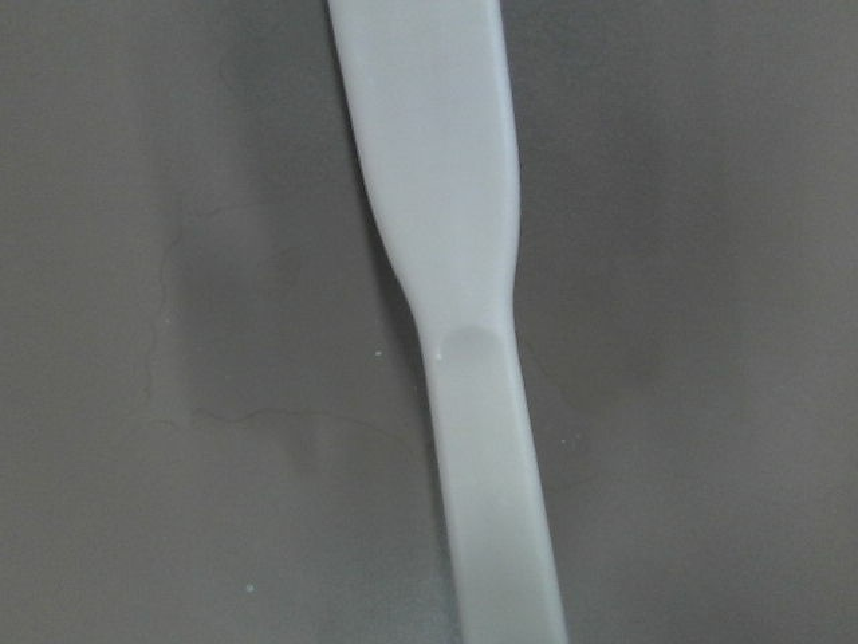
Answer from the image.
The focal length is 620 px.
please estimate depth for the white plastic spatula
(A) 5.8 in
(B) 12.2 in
(A) 5.8 in
